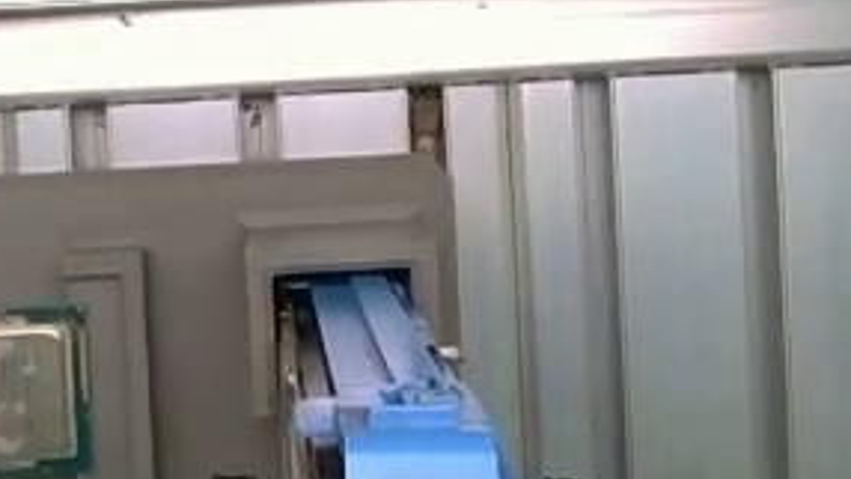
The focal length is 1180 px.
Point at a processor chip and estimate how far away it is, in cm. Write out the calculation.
Position in the image: (4, 415)
Edge pixels: (0, 310), (8, 473)
Apparent size = √((8 - 0)² + (473 - 310)²) = 163 px
Actual size ≈ 3.6 cm
Distance = focal length × actual size / apparent size = 1180 × 3.6 / 163 = 26.1 cm
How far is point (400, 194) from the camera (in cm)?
27.1
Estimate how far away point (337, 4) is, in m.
0.280
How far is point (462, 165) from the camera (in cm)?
28.0
